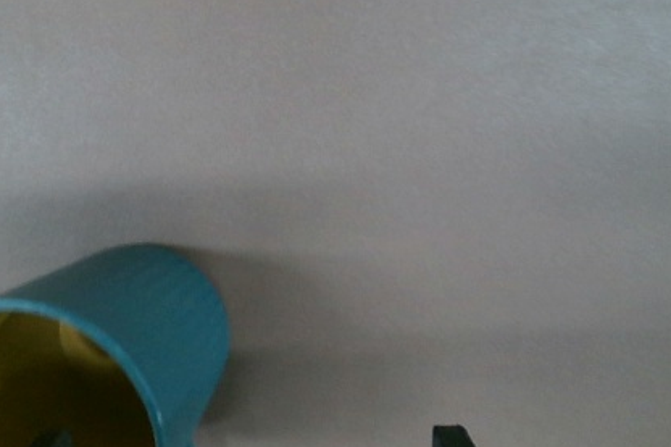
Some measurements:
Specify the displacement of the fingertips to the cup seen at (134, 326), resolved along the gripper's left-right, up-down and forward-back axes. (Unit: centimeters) 3.2 to the left, then 2.8 up, then 0.8 forward
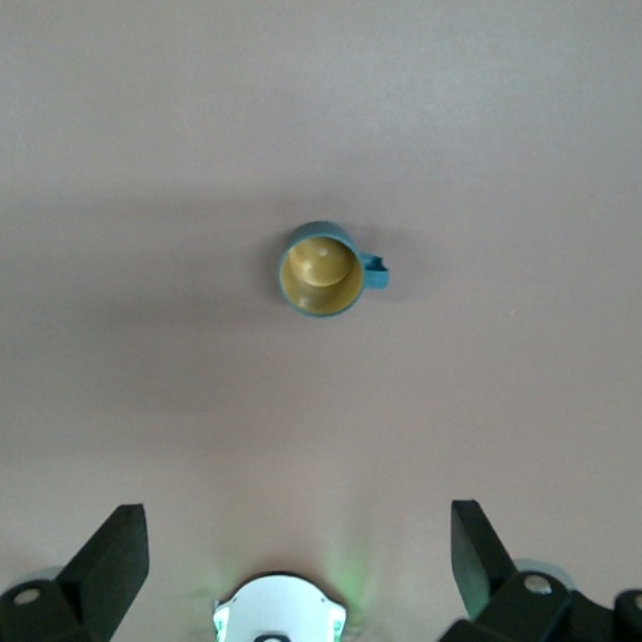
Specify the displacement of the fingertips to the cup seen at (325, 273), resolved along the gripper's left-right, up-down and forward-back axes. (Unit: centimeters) 0.6 to the right, then 6.7 up, then 40.8 forward
